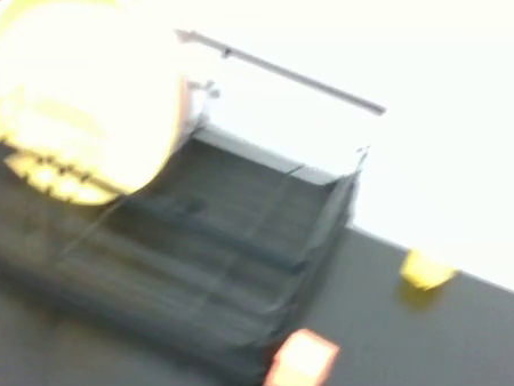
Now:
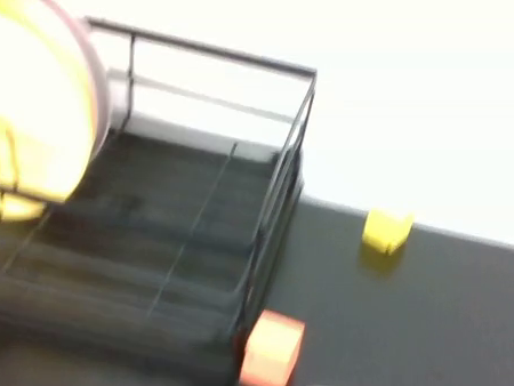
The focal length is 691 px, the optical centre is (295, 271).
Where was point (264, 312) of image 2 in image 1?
[301, 328]
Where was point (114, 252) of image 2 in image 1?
[170, 250]
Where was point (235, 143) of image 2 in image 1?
[300, 166]
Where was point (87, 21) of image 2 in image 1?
[181, 33]
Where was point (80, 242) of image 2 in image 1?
[140, 235]
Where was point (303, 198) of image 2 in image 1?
[352, 227]
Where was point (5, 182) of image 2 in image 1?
[81, 169]
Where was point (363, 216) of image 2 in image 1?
[406, 253]
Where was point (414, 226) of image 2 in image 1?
[458, 272]
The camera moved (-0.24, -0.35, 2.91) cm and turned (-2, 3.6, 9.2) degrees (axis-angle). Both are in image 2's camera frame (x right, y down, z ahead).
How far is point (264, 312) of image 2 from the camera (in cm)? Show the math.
Same point in image 1: (301, 328)
Lens distortion: small
Corrected for the turn = (301, 328) rotated by (2, -3.6, -9.2) degrees = (265, 306)
Shift in y = 306 − 312 = -6 px, too small to triangulate
Depth by eye ≈ 60.9 cm
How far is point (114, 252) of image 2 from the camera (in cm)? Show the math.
Same point in image 1: (170, 250)
Lens distortion: small
Corrected for the turn = (170, 250) rotated by (2, -3.6, -9.2) degrees = (121, 250)
Shift in x = 121 − 114 = 7 px, too small to triangulate
Depth by eye ≈ 62.0 cm
